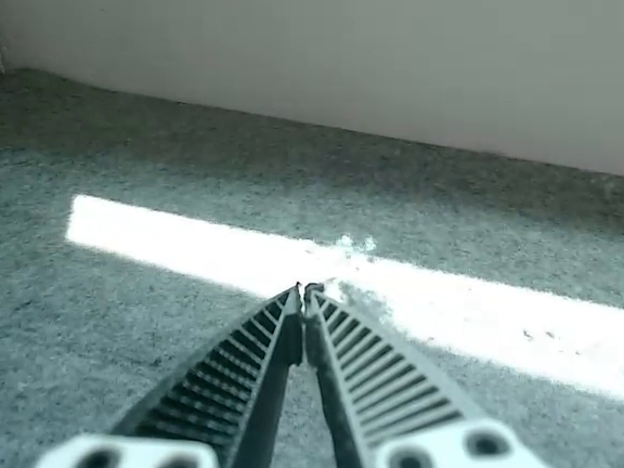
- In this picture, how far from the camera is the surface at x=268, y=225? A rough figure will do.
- It's roughly 344 mm from the lens.
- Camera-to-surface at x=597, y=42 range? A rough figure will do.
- Approximately 370 mm.
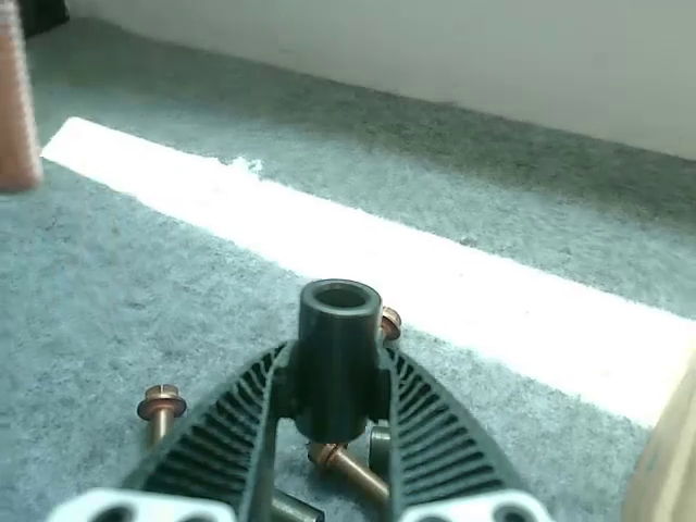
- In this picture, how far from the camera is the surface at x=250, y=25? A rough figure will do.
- It's roughly 512 mm from the lens.
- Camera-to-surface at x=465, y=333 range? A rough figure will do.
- Approximately 263 mm.
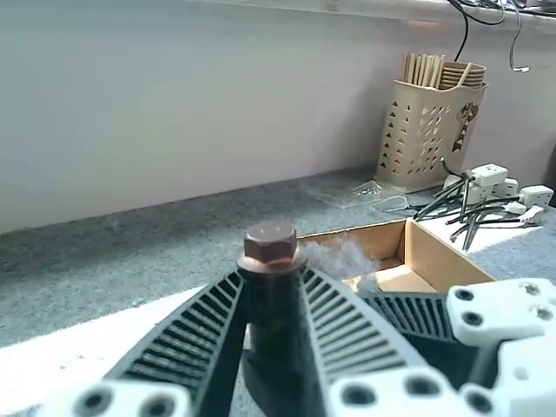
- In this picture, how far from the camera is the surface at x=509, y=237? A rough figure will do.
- It's roughly 508 mm from the lens.
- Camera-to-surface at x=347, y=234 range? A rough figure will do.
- Approximately 395 mm.
